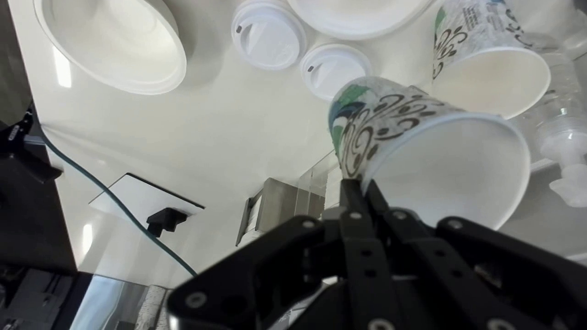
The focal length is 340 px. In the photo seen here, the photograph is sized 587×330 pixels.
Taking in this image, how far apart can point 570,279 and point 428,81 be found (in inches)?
14.85

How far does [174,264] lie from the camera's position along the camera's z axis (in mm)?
1454

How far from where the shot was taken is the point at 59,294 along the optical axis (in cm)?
605.9

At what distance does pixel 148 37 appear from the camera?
42.2 cm

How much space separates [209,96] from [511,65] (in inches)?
15.29

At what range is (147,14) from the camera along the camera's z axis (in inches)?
15.62

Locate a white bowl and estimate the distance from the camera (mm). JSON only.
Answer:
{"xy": [115, 46], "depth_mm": 426}

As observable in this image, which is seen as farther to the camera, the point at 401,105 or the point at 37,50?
the point at 37,50

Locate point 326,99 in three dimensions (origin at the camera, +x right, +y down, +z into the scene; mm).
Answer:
(41, -90, 454)

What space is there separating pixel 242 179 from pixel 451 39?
523 mm

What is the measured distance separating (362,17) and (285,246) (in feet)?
1.051

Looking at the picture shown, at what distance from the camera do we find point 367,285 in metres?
0.083

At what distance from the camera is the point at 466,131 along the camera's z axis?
184 mm

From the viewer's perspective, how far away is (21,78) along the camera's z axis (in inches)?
81.75

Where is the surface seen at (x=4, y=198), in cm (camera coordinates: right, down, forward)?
(-314.4, 35.1, 362.6)

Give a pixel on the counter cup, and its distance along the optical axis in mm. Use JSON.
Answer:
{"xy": [491, 80], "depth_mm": 297}

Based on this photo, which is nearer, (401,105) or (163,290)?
(401,105)

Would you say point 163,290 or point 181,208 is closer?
point 181,208

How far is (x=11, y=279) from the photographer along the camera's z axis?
19.605 feet
